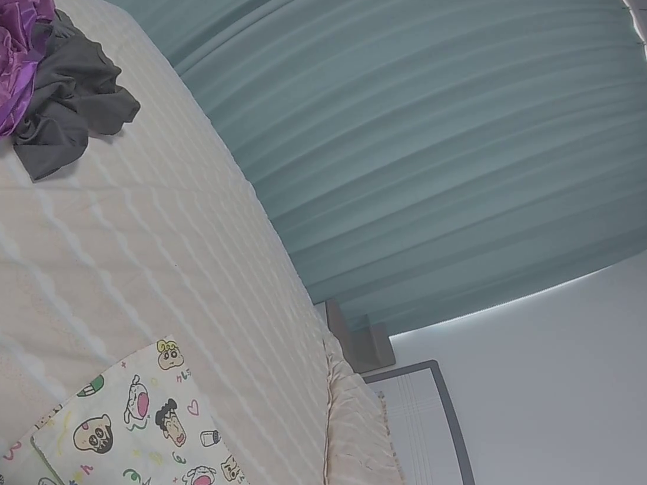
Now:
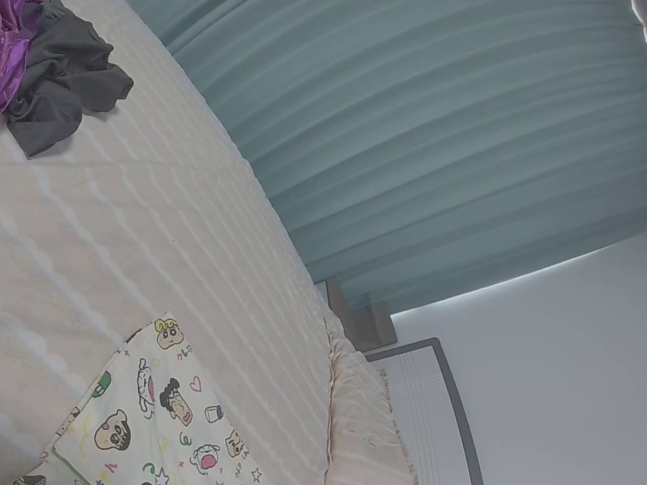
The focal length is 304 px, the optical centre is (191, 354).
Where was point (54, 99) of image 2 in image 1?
[61, 122]
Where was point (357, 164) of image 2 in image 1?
[358, 188]
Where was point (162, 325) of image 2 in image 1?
[163, 346]
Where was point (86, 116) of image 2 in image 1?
[93, 140]
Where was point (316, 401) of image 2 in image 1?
[313, 424]
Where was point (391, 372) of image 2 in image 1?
[388, 394]
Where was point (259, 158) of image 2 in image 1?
[260, 181]
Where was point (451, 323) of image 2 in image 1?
[450, 345]
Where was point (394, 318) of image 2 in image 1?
[392, 339]
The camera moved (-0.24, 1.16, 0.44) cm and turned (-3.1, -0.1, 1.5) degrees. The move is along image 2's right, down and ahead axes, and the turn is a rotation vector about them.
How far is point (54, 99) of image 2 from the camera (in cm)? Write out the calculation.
In image 1: (61, 122)
Lens distortion: too large to triangulate
Estimated depth ≈ 29.3 cm
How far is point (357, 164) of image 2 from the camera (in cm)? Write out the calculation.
In image 1: (358, 188)
Lens distortion: too large to triangulate
Estimated depth ≈ 110.5 cm
